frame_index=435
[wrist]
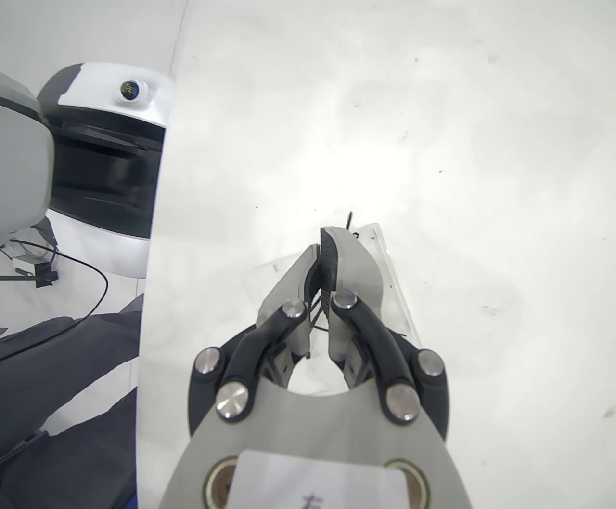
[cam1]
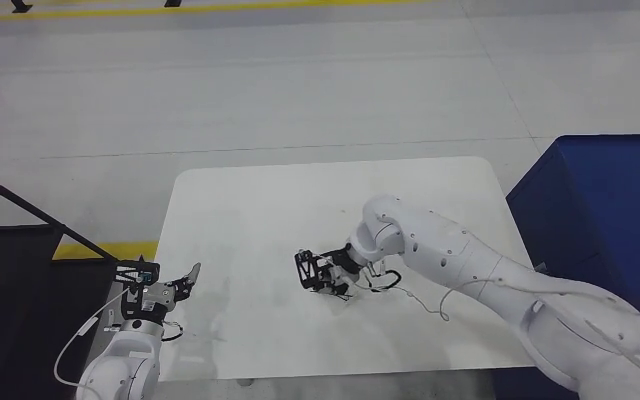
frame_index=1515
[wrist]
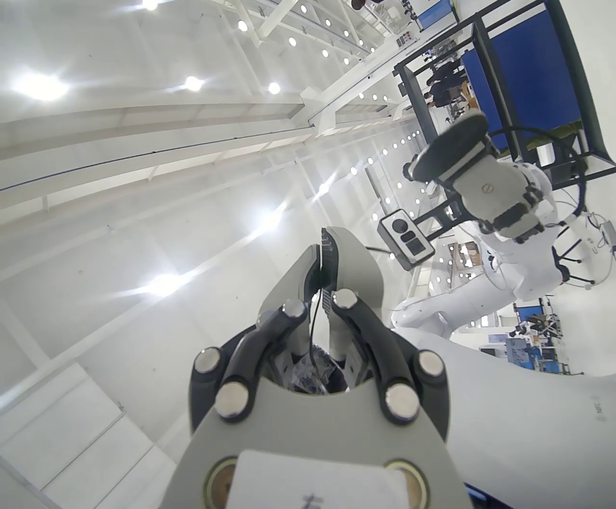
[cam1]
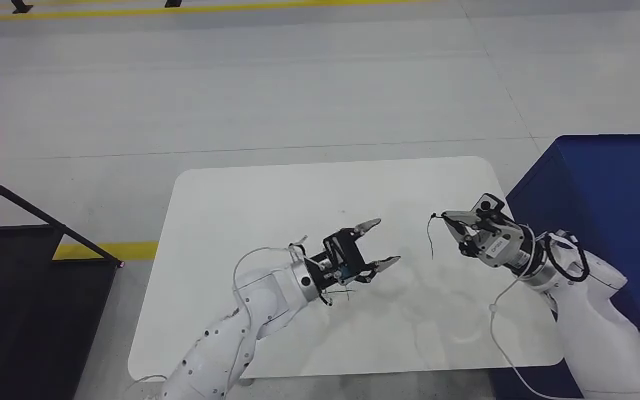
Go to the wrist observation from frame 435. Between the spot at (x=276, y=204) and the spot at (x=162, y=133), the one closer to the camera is the spot at (x=276, y=204).
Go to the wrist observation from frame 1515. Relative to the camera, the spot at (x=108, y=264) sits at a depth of 3173 mm.
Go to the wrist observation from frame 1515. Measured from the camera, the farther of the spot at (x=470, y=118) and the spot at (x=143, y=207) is the spot at (x=143, y=207).
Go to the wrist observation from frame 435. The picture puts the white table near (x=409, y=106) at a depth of 156 mm.
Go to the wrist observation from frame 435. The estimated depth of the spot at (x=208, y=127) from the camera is 186 mm.
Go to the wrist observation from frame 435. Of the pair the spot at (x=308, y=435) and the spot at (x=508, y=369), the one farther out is the spot at (x=508, y=369).
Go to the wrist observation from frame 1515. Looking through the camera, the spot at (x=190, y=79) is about 3525 mm away.
